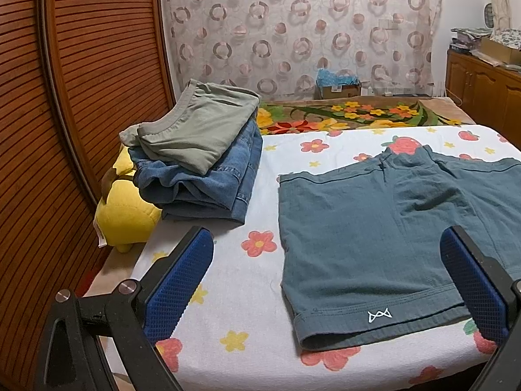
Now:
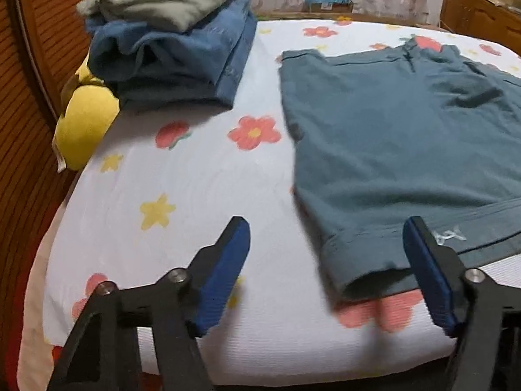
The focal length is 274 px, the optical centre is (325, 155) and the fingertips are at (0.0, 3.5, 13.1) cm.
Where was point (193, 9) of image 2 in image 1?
[210, 155]
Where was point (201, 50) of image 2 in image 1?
[218, 187]
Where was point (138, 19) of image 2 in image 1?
[172, 160]
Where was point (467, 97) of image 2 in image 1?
[424, 202]
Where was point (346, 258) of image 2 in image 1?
[302, 326]
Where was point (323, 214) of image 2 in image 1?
[295, 300]
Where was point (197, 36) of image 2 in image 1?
[215, 176]
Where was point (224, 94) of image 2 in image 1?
[238, 215]
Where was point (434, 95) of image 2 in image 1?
[396, 204]
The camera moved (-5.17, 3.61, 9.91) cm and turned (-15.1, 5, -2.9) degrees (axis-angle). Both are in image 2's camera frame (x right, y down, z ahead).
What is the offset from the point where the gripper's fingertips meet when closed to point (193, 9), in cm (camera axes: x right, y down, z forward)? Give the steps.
Match in image 1: (210, 155)
Lens distortion: too large to triangulate
Depth ≈ 18.7 cm
Right of the camera ≈ -11.1 cm
Down from the camera ≈ -12.3 cm
Offset = (right, down, depth) - fingertips = (-11.1, -12.3, 18.7) - (0.0, 3.5, 13.1) = (-11.1, -15.8, 5.6) cm
Between the fingers? no
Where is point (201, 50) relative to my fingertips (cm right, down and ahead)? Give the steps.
Match in image 1: (218, 187)
Lens distortion: too large to triangulate
Depth ≈ 18.9 cm
Right of the camera ≈ -9.8 cm
Down from the camera ≈ -8.3 cm
Offset = (right, down, depth) - fingertips = (-9.8, -8.3, 18.9) - (0.0, 3.5, 13.1) = (-9.8, -11.8, 5.8) cm
Between the fingers? no
